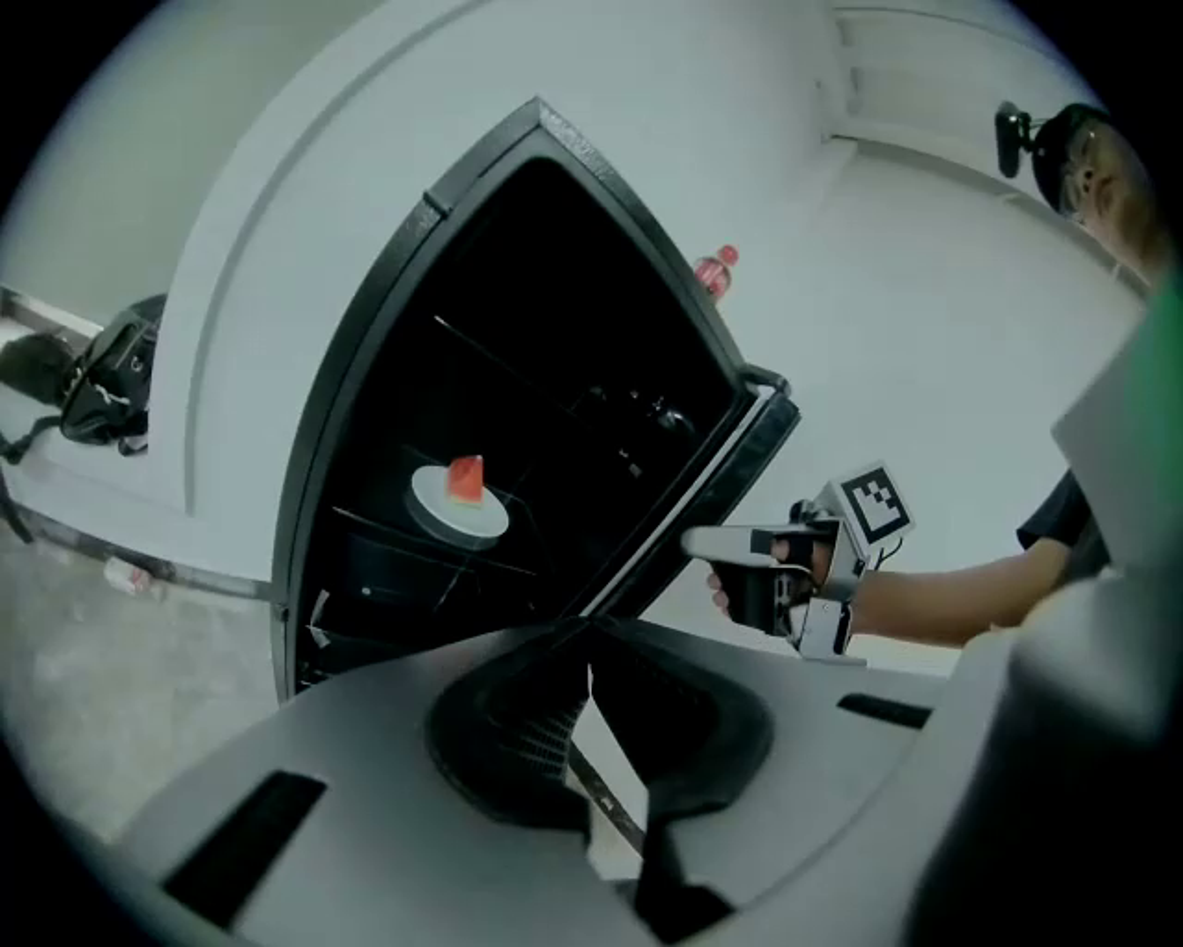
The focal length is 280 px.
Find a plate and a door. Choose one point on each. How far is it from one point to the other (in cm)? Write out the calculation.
Plate: pixel (440, 505), depth ≈ 34.5 cm
Door: pixel (712, 463), depth ≈ 32.9 cm
Difference across the image ≈ 35.4 cm
Depth difference = 34.5 − 32.9 = 1.6 cm
Straight-line distance = √(difference across the image² + depth difference²) = √(35.4² + 1.6²) = 35.4 cm
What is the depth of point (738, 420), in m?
0.319
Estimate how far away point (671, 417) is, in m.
0.358
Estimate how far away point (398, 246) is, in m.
0.129
